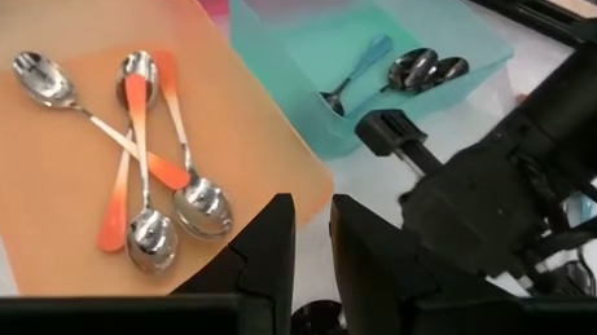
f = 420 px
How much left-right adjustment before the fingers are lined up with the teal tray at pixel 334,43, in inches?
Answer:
Right by 2.2 in
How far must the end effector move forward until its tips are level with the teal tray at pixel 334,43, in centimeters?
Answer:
38.0 cm
